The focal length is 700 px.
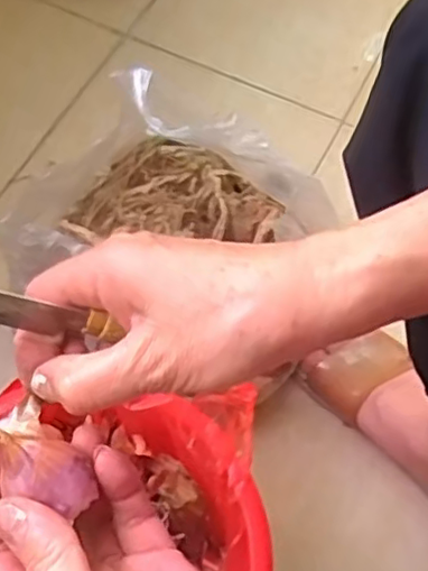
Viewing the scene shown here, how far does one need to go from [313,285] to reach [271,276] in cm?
1.4

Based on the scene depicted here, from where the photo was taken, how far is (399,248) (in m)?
0.240

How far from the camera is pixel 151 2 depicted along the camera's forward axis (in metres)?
0.898

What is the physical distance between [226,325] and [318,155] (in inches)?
25.12

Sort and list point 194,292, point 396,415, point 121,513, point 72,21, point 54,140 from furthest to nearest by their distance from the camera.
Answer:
point 72,21 > point 54,140 > point 396,415 > point 121,513 > point 194,292

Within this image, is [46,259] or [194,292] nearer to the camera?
[194,292]

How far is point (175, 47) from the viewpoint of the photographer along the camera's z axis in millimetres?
877

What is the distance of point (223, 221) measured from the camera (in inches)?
24.59

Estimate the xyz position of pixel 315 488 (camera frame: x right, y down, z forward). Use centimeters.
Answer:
(9.2, 18.5, 65.1)

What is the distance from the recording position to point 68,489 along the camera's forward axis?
0.817 ft

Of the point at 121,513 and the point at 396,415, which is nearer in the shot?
the point at 121,513

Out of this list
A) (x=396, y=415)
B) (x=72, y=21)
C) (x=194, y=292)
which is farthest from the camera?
(x=72, y=21)

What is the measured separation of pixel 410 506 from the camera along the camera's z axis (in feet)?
2.123

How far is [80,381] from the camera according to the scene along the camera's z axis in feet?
0.802

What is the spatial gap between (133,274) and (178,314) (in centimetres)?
2.2

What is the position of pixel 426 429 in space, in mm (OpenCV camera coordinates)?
(168, 114, 572)

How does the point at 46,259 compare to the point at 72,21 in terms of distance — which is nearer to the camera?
the point at 46,259

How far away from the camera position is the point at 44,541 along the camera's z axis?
0.233 metres

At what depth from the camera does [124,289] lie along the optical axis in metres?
0.247

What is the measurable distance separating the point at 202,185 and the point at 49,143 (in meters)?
0.243

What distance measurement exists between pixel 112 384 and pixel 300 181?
35.6 cm

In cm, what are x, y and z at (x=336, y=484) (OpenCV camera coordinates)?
(11.1, 18.1, 65.4)

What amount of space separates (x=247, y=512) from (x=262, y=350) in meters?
0.237
